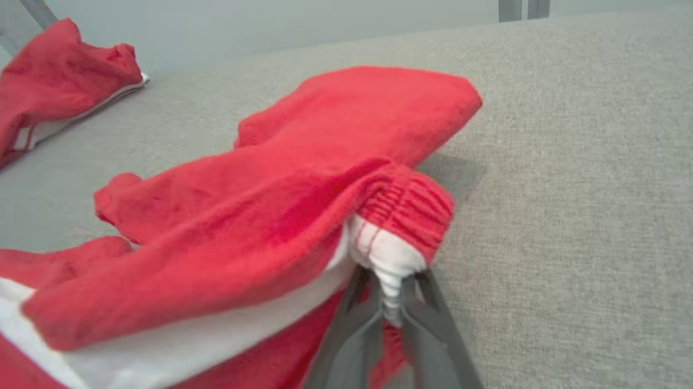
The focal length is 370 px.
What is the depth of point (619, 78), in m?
0.215
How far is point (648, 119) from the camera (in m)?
0.186
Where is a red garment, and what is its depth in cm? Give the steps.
Pixel: (66, 76)
Endpoints: (10, 62), (53, 133)
Apparent span = √((53 - 10)² + (133 - 62)²) = 83 px
Physical span ≈ 8.8 cm
Distance = focal length × physical span / apparent span = 370 × 8.8 / 83 = 39.2 cm
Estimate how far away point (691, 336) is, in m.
0.121
